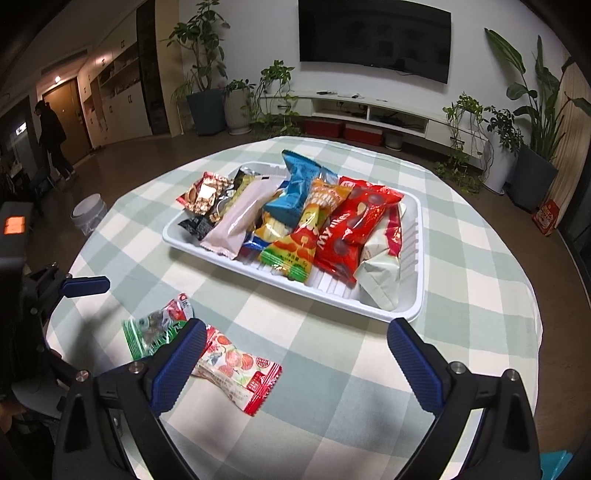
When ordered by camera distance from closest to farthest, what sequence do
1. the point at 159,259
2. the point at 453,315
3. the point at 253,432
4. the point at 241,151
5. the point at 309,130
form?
the point at 253,432
the point at 453,315
the point at 159,259
the point at 241,151
the point at 309,130

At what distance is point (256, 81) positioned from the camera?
179.8cm

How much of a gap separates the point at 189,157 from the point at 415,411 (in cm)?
219.9

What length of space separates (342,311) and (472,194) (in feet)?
5.79

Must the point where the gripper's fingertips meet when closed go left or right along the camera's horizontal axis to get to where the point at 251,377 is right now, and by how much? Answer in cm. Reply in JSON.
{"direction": "left", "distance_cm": 3.5}

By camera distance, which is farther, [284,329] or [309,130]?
[309,130]

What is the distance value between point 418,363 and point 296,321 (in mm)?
130

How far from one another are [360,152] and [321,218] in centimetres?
30.6

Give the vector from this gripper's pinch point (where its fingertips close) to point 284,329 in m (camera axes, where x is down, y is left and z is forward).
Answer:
(0.027, 0.011, 0.057)

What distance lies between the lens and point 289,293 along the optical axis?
0.21 metres

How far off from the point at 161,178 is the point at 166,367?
0.48 metres

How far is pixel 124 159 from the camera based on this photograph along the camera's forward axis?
208.3 centimetres

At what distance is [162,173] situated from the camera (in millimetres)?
1579

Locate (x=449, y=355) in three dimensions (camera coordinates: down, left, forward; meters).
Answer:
(0.090, -0.138, 0.155)

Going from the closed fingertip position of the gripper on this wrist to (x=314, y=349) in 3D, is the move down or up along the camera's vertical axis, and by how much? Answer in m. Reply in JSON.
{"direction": "down", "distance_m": 0.040}

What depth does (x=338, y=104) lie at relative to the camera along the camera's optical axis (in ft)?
5.69

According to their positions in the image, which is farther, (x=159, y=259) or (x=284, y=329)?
(x=159, y=259)

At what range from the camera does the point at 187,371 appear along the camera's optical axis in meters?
0.08

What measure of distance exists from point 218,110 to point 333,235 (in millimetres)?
2456

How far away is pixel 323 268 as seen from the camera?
0.23m

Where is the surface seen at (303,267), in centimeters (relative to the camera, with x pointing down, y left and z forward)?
(1.1, -0.6, 18.6)

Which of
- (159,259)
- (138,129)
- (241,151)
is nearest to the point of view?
(159,259)

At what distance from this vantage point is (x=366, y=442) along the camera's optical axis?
116 mm

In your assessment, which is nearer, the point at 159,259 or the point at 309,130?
the point at 159,259

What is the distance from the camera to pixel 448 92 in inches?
48.82

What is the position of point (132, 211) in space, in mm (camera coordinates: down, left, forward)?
(-83, 308, 338)

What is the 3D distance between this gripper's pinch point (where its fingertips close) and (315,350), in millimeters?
62
